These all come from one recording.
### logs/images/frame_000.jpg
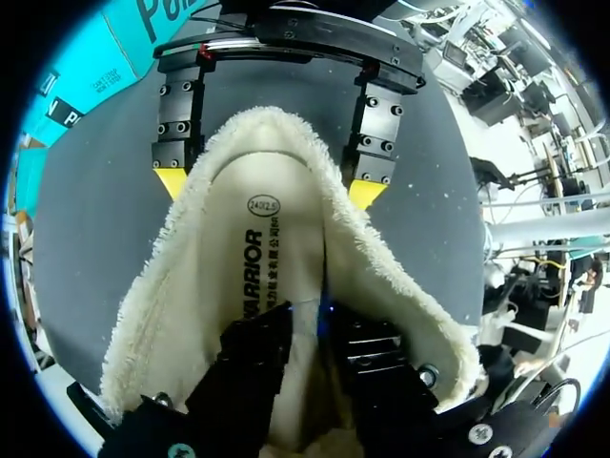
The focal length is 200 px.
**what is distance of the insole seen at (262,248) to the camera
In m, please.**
The picture puts the insole seen at (262,248) at a depth of 0.105 metres.

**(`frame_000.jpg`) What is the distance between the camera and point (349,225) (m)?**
The distance between the lens and point (349,225) is 0.086 metres.

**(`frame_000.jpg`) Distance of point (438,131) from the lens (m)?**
Point (438,131) appears at a camera distance of 0.168 metres.

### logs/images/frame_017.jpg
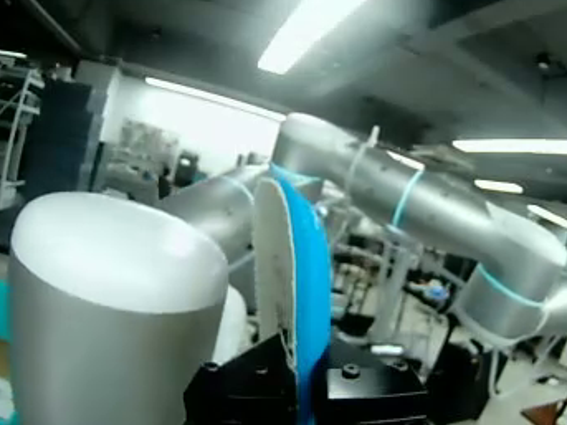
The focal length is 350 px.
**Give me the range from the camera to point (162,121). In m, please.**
The distance from the camera to point (162,121) is 4.735 metres.

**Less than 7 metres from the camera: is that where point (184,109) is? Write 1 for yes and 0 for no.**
1

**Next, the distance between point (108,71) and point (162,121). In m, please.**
distance from point (108,71) to point (162,121) is roughly 1.260 metres

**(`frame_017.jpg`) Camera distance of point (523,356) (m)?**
The distance from the camera to point (523,356) is 3.304 metres.

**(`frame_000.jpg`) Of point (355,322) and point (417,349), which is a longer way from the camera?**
Of point (355,322) and point (417,349), the more distant from the viewpoint is point (355,322).

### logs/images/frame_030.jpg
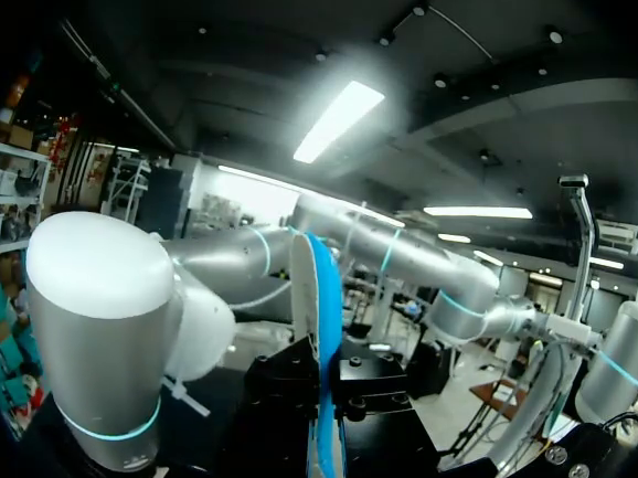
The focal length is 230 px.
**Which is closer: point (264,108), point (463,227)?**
Between point (264,108) and point (463,227), the lens is nearest to point (264,108).

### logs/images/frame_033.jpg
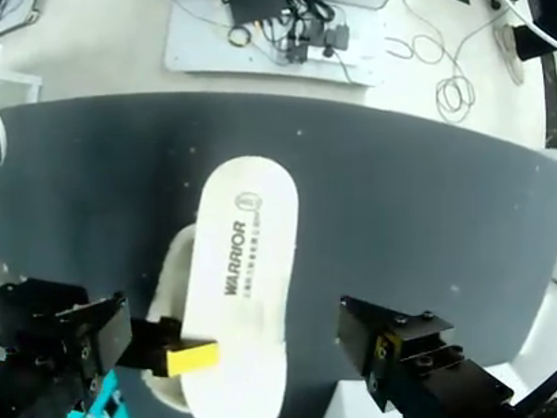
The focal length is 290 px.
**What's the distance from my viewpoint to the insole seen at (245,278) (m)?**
The insole seen at (245,278) sits 0.189 metres from the camera.

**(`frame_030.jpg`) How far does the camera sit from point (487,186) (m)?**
Along the camera's viewing axis, point (487,186) is 3.029 metres out.

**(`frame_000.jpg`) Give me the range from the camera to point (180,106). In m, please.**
Point (180,106) sits 0.065 metres from the camera.

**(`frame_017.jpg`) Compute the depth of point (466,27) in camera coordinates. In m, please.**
Measured from the camera, point (466,27) is 2.067 metres away.

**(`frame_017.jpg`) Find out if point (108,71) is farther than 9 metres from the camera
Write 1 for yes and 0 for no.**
0

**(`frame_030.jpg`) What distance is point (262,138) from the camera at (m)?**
From where the picture was taken, point (262,138) is about 4.191 metres away.

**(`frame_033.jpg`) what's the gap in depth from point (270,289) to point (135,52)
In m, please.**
The distance from the camera to point (135,52) exceeds that to point (270,289) by 0.763 metres.

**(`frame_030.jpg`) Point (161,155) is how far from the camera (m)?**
Point (161,155) appears at a camera distance of 4.258 metres.

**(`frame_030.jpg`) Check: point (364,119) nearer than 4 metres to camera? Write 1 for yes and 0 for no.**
1

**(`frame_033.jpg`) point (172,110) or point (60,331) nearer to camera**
Between point (172,110) and point (60,331), the one closer to the camera is point (60,331).

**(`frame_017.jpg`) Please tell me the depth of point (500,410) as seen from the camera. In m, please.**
Looking through the camera, point (500,410) is about 2.057 metres away.

